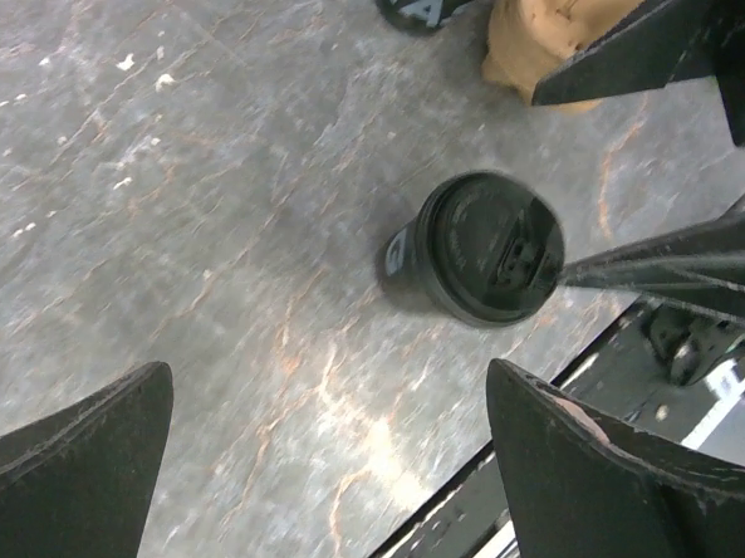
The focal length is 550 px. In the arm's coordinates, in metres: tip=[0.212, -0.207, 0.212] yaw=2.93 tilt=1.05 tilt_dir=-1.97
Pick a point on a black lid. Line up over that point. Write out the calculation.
Black lid: at (493, 229)
Where the gripper would land: (229, 376)
Offset right in the picture: about 0.125 m
Offset up in the picture: about 0.076 m
Picture right, in the arm's axes = (cos(yaw), sin(yaw)) = (cos(2.93), sin(2.93)) = (-0.978, 0.210)
Picture up, in the arm's axes = (-sin(yaw), cos(yaw)) = (-0.210, -0.978)
Move = offset right * picture right + offset up * picture up = 0.125 * (-0.978, 0.210) + 0.076 * (-0.210, -0.978) = (-0.138, -0.048) m
Goal = tip + move = (0.212, -0.207) + (-0.138, -0.048) = (0.074, -0.255) m
Length of the move = sqrt((-0.138)^2 + (-0.048)^2) = 0.146 m
Lined up before the move (within 0.02 m)? 0.146 >= 0.02, so no
